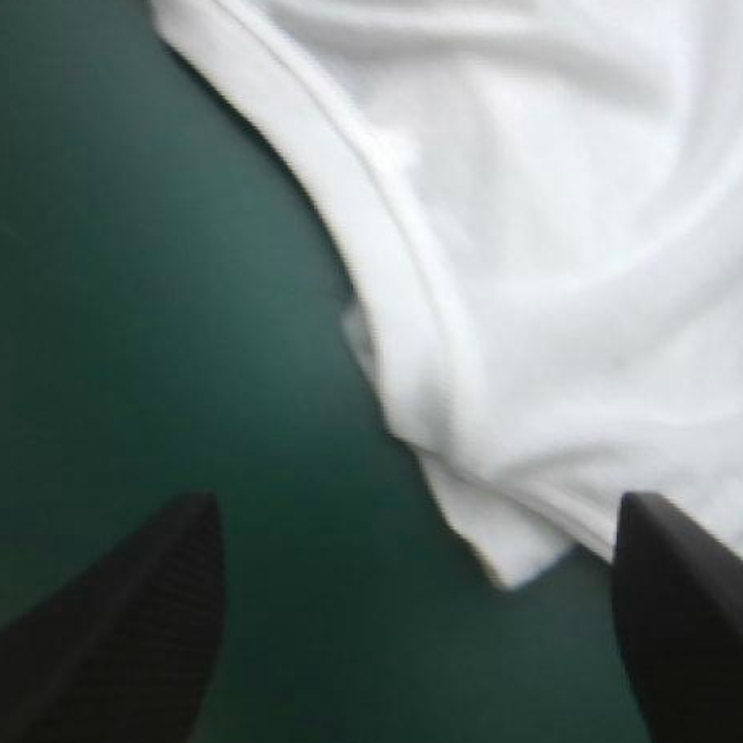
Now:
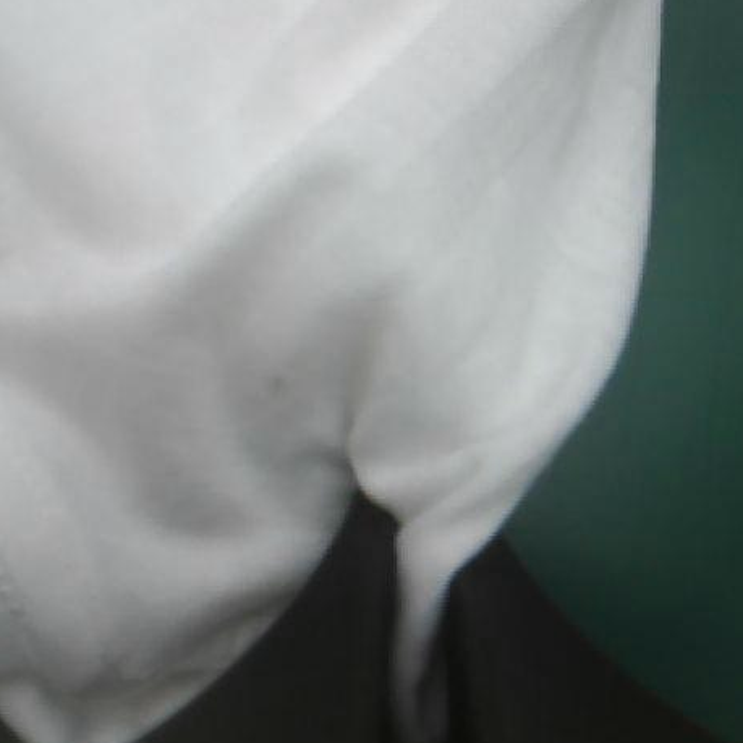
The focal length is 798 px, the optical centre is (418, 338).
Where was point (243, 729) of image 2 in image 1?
on the gripper
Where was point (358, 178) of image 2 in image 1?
[676, 295]
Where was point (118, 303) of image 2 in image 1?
[554, 331]
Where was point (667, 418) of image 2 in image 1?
out of view
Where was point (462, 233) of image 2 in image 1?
[719, 330]
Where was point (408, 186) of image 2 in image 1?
[698, 303]
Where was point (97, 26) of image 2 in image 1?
[569, 208]
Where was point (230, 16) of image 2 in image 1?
[628, 213]
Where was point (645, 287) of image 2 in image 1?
out of view
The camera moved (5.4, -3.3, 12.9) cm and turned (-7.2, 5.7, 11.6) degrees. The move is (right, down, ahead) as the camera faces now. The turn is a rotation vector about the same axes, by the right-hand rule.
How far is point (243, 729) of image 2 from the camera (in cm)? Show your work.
Same point in image 1: it moves with the camera, so can't triangulate
Depth ~ 6.3 cm
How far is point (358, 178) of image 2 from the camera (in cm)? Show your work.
Same point in image 1: (676, 295)
Lens distortion: small
With the camera's turn undone = (676, 295) rotated by (7.2, -5.7, -11.6) degrees = (571, 153)
Shift in x = 571 - 358 = 213 px
Pixels from centre = 571 - 418 = 153 px
Depth = (focal length * move right - pixels from centre * move ahead) / shift = (798 * 5.4 - 153 * 12.9) / 213 = (4309.2 - 1973.7) / 213 = 2335.5 / 213 = 11.0 cm
